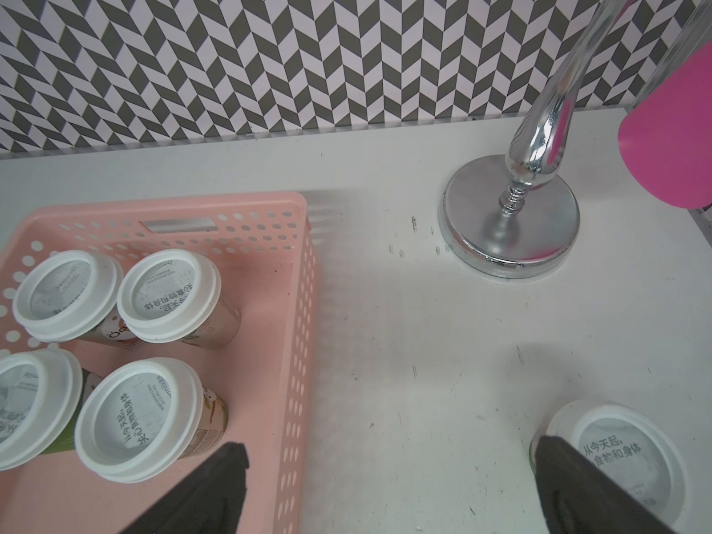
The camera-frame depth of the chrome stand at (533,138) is 25 centimeters.
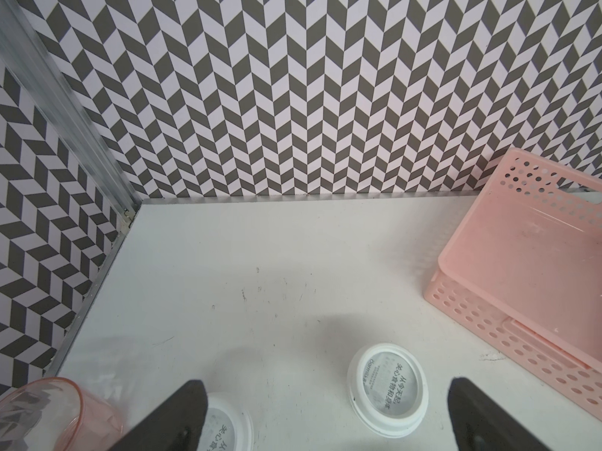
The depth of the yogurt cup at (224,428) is 19 centimeters.
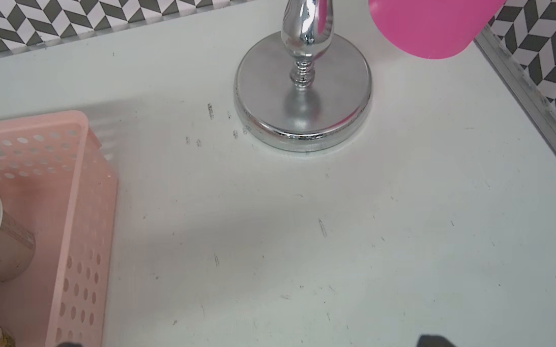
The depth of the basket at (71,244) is 23 centimeters.
